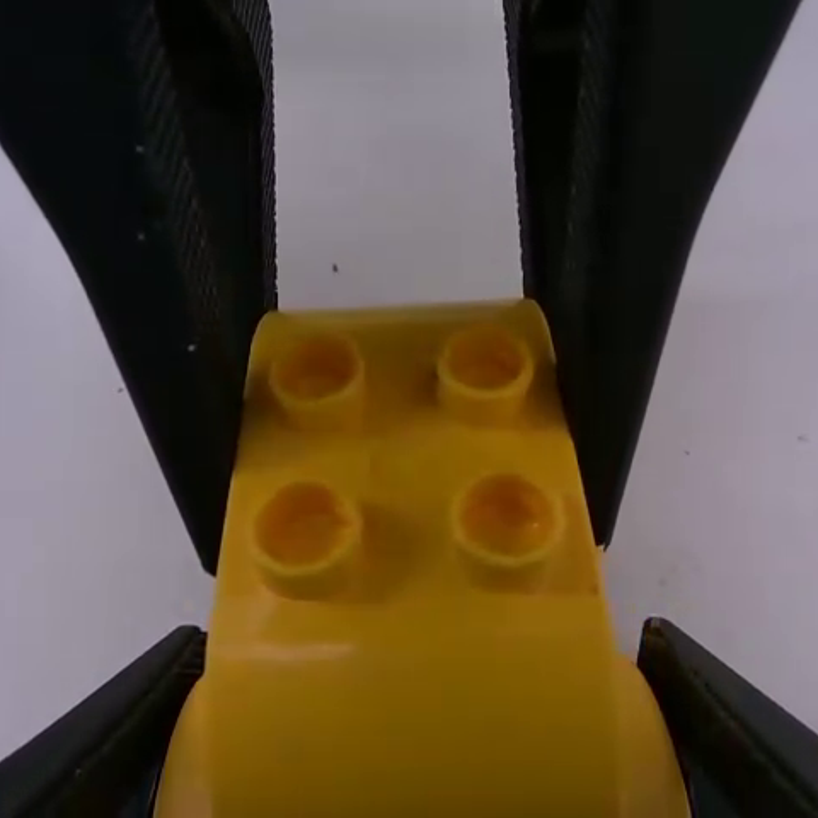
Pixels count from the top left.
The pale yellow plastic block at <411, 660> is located 4 cm from the end effector's fingertips.
